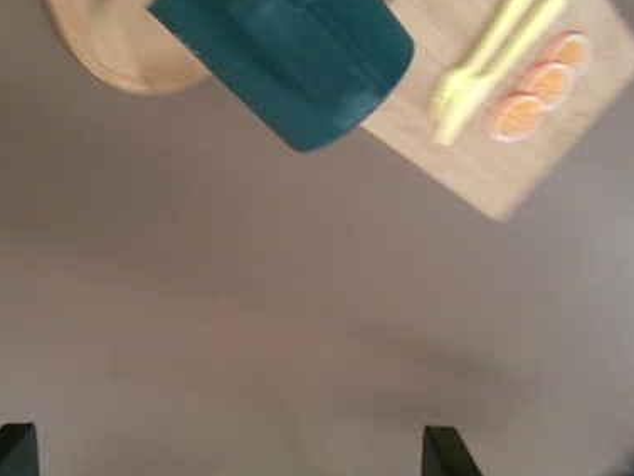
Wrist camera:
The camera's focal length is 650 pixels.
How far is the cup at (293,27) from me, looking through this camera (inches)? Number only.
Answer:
9.2
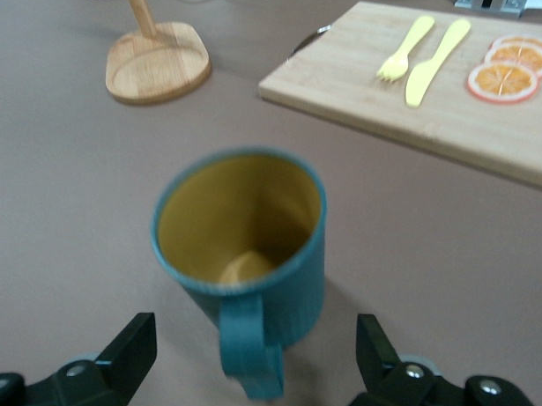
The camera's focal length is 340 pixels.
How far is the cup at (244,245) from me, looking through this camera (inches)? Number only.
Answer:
9.4
